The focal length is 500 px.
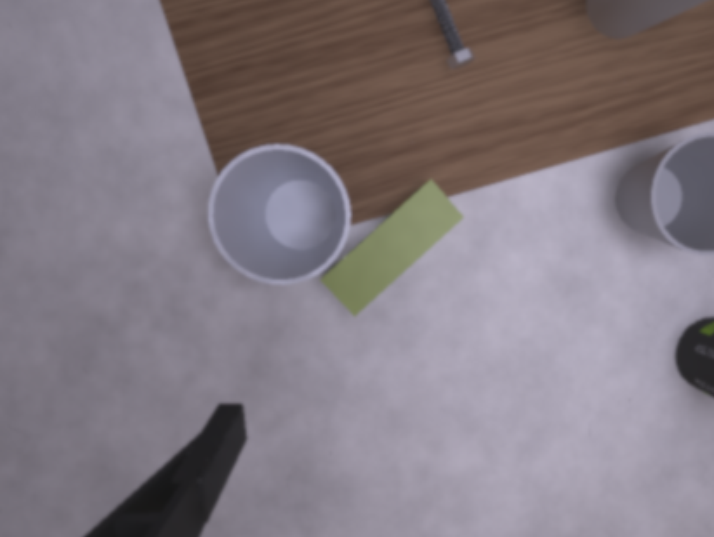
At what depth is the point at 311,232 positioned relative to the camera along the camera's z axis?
1.334ft

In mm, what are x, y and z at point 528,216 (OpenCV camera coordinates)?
(145, -44, 403)

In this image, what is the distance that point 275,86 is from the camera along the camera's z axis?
1.310 feet

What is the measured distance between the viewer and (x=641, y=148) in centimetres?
39.3

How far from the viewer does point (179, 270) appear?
0.418 metres

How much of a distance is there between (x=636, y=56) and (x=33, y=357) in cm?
54.2

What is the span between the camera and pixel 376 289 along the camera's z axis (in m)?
0.391

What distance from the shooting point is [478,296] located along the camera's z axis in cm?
41.2

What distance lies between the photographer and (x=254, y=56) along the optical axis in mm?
397

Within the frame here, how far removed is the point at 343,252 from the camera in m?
0.412

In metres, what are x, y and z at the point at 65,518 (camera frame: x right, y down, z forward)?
(-0.232, 0.202, 0.445)

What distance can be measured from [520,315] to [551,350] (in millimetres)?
42
